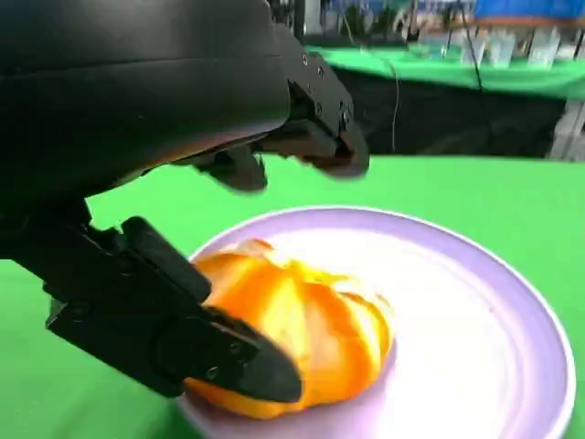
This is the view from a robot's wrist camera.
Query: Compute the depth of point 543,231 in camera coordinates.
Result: About 0.301 m
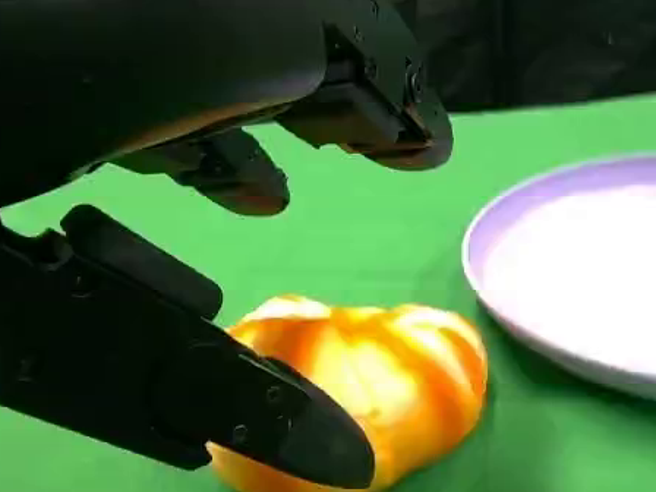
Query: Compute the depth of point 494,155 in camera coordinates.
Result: About 0.454 m
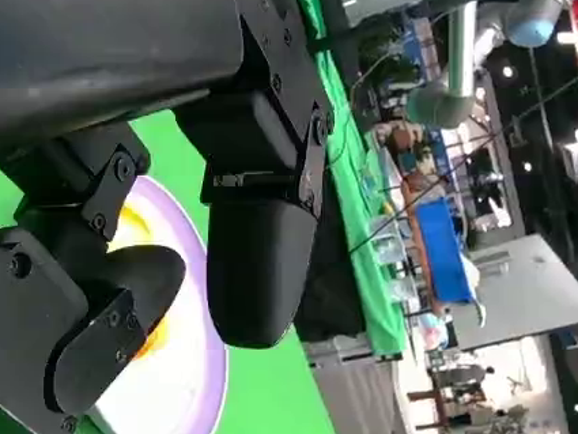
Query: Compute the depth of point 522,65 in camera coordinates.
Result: About 5.283 m
